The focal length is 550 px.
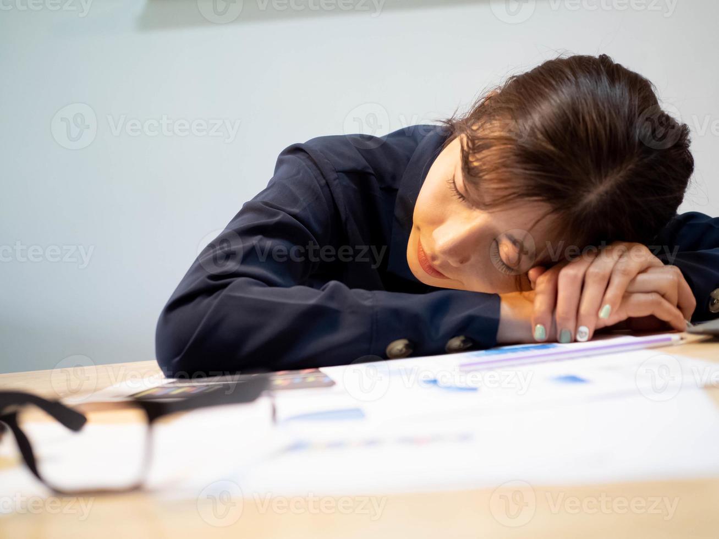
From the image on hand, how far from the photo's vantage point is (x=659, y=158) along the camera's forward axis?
1.79ft

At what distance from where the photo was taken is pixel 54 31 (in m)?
1.25

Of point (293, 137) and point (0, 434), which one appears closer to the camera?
point (0, 434)

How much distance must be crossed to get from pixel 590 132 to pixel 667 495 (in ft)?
1.18

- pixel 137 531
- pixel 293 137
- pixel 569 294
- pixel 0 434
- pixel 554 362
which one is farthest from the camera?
pixel 293 137

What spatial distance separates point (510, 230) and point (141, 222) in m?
1.00

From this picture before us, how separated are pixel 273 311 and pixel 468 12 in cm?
101

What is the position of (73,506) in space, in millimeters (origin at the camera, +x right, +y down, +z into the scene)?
(-118, 98, 227)

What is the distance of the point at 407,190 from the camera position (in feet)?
2.29

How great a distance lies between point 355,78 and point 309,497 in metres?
1.14

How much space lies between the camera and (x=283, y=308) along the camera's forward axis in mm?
442

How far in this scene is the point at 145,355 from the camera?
1315mm

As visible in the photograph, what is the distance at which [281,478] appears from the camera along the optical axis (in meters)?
0.24

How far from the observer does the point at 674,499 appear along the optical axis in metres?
0.23

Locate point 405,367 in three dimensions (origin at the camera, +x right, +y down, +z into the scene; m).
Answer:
(0.03, 0.07, 0.42)

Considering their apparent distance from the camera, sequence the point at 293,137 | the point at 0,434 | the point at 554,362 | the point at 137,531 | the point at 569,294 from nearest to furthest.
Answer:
1. the point at 137,531
2. the point at 0,434
3. the point at 554,362
4. the point at 569,294
5. the point at 293,137

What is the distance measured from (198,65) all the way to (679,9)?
1062mm

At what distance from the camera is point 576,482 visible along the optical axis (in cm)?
23

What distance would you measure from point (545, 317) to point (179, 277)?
3.30 feet

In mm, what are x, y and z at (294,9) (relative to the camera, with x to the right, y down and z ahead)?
(-145, -577, 1219)

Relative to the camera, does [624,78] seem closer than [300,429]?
No

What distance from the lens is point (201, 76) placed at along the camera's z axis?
48.9 inches
